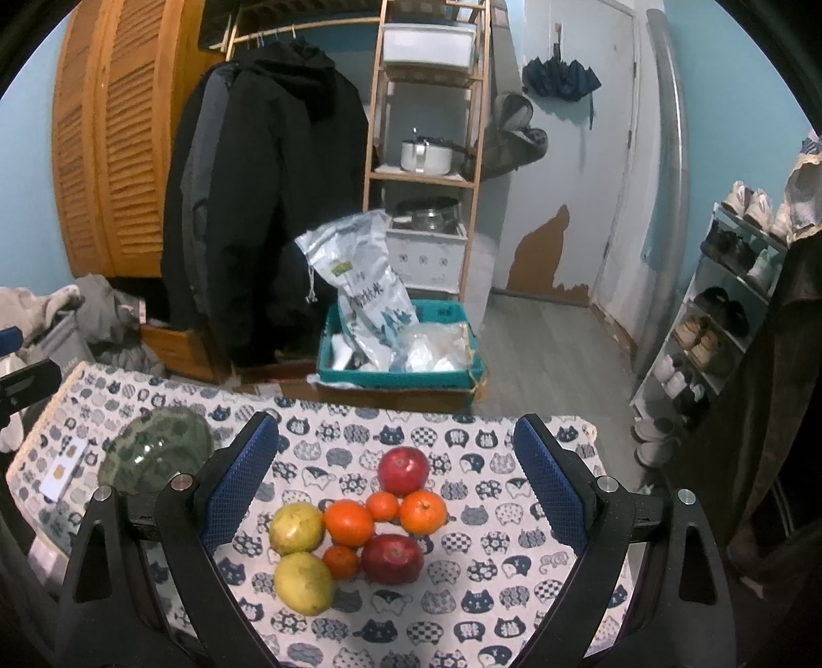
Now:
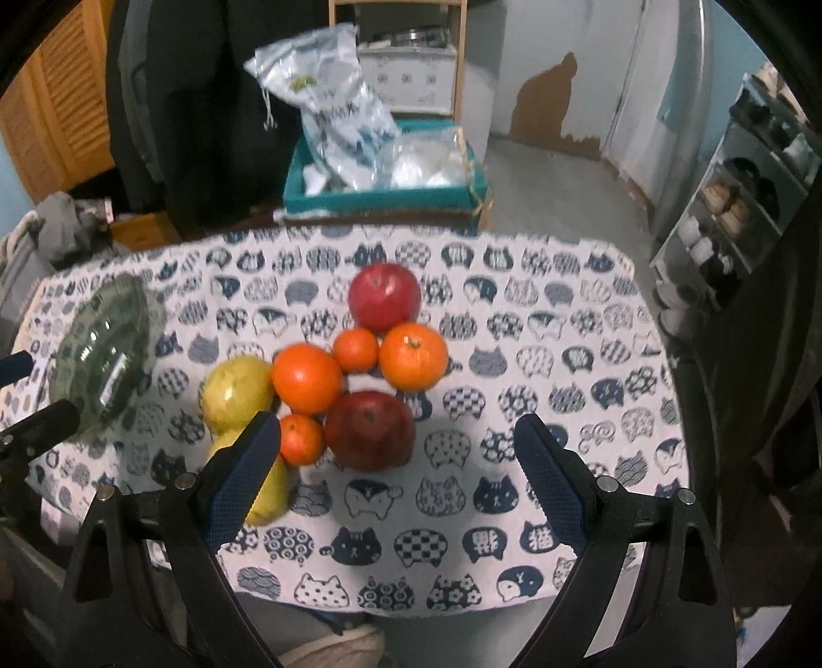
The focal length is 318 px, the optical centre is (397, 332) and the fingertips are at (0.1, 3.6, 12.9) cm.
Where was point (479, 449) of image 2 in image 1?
[466, 572]
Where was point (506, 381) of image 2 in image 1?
[487, 528]
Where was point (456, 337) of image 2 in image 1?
[453, 498]
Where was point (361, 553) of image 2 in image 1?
[384, 635]
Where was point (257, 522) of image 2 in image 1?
[305, 612]
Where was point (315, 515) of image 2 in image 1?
[350, 611]
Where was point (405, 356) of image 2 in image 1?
[418, 514]
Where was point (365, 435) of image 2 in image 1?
[392, 562]
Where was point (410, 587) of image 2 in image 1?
[417, 656]
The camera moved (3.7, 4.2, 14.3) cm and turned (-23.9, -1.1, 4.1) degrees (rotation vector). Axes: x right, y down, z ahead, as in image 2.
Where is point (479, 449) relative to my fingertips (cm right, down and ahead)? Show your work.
Same point in image 1: (466, 572)
Lens distortion: too large to triangulate
Estimated depth: about 26.6 cm
Right of the camera: about 7.4 cm
Down from the camera: about 10.5 cm
Offset = (right, down, depth) - fingertips = (7.4, 10.5, 26.6) - (0.1, 3.6, 12.9) = (7.3, 6.9, 13.7) cm
Between the fingers? no
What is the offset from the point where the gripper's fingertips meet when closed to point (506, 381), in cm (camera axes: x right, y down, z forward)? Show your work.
Same point in image 1: (487, 528)
Lens distortion: too large to triangulate
Estimated depth: about 30.2 cm
Right of the camera: about 10.9 cm
Down from the camera: about 4.9 cm
Offset = (right, down, depth) - fingertips = (10.9, 4.9, 30.2) - (0.1, 3.6, 12.9) = (10.8, 1.3, 17.3) cm
Between the fingers? no
